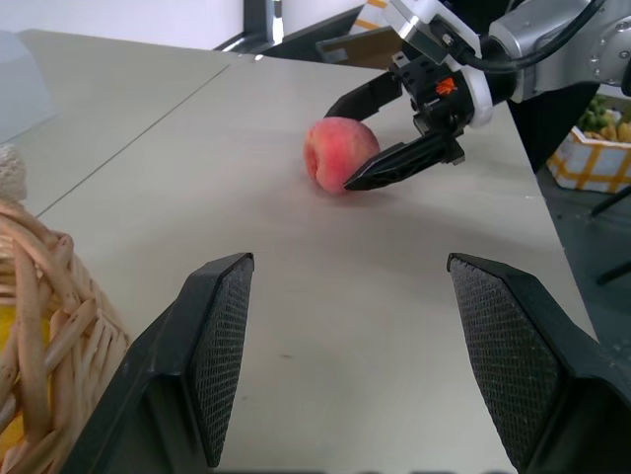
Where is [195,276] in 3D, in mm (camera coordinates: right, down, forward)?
(-25, 8, 81)

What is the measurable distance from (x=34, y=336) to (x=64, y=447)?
3.1cm

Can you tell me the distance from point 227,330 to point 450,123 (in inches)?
9.73

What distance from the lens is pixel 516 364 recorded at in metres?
0.07

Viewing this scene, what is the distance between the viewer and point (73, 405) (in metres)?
0.11

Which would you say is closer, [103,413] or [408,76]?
[103,413]

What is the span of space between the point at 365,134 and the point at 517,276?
239 millimetres

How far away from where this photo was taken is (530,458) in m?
0.07

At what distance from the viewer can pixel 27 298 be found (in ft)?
0.36

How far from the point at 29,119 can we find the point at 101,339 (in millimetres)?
370

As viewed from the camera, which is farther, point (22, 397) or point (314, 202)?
point (314, 202)

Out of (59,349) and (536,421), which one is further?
(59,349)

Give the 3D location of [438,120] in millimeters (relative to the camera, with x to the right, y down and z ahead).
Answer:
(85, -82, 271)

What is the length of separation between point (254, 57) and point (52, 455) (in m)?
0.62

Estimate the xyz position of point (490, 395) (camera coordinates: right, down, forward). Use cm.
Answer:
(3.7, 3.3, 8.2)

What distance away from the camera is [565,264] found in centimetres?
28.1

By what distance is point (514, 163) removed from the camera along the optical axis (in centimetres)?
38.4

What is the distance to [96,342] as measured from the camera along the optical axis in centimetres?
13.2

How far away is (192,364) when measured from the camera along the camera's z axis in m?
0.06

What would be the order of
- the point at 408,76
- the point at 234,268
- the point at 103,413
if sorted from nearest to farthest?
the point at 103,413 < the point at 234,268 < the point at 408,76

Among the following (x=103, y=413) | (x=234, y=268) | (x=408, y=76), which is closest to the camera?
(x=103, y=413)

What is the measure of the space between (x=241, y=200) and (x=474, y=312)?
0.25 m

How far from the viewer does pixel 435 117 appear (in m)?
0.27
